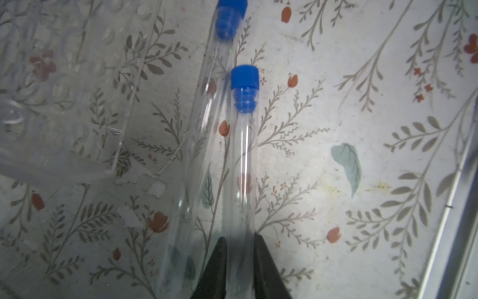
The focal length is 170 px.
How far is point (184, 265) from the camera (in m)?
0.10
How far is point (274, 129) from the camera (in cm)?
9.7
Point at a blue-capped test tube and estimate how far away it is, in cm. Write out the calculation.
Position in the image: (214, 76)
Edges: (184, 143), (211, 150)
Size in the image = sqrt((211 - 184)**2 + (150 - 143)**2) = 28 px
Physical size ~ 1.7 cm
Distance from the camera = focal length * physical size / size in the image = 170 * 1.7 / 28 = 10.3 cm
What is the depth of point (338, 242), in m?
0.10
